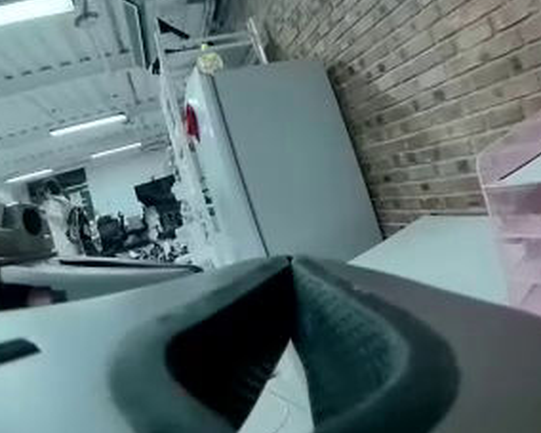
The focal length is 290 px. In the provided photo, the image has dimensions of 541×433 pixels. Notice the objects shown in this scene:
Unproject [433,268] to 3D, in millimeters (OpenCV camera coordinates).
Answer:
(395, 146, 676)

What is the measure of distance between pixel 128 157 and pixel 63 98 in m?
1.155

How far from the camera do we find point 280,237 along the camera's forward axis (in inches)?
39.77

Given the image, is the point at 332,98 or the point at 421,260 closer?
the point at 421,260

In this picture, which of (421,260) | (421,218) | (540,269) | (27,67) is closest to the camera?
(540,269)

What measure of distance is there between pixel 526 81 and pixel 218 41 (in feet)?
4.906

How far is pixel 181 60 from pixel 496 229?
1.558 metres

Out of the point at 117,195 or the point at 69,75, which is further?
the point at 117,195

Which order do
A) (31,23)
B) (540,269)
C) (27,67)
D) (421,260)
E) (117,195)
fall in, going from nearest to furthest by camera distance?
(540,269)
(421,260)
(31,23)
(27,67)
(117,195)

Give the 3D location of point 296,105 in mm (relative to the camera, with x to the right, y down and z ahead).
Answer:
(94, -404, 1006)

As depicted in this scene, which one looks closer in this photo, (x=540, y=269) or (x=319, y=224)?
(x=540, y=269)

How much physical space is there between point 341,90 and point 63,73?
3.151 m

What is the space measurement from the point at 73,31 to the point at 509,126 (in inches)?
128.68

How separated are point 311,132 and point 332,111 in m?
0.139

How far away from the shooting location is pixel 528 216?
12.37 inches

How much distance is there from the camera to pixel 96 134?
326.4 cm

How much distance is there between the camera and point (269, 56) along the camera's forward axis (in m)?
1.552

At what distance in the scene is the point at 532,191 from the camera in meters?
0.293

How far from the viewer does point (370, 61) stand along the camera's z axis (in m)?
0.891

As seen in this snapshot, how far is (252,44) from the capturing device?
1474mm

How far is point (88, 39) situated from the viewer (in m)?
2.268

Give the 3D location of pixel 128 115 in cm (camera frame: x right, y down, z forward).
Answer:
(-178.6, -115.0, 323.6)

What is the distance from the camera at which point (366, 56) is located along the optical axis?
0.897 metres
